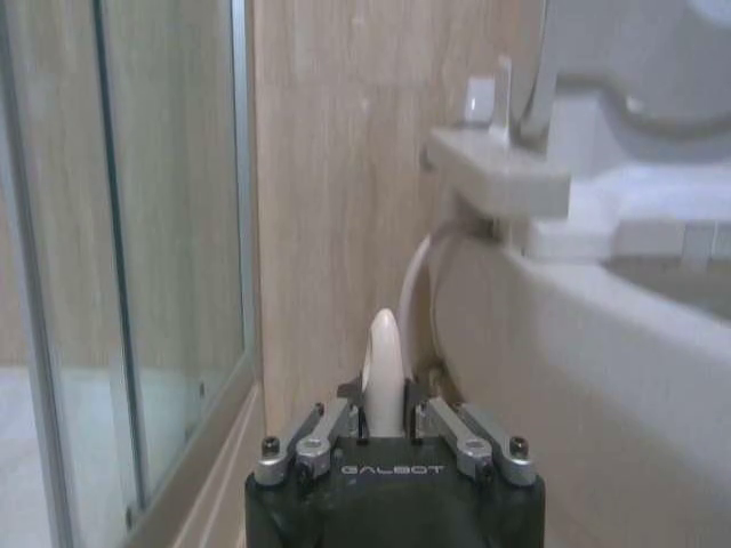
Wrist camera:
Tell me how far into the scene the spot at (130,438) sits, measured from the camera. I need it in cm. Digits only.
39.0

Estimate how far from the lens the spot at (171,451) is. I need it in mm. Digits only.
463

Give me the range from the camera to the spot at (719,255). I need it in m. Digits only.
0.373

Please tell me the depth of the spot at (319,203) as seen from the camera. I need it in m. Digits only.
0.696

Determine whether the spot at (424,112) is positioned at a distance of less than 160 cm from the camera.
yes

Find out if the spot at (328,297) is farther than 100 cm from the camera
no

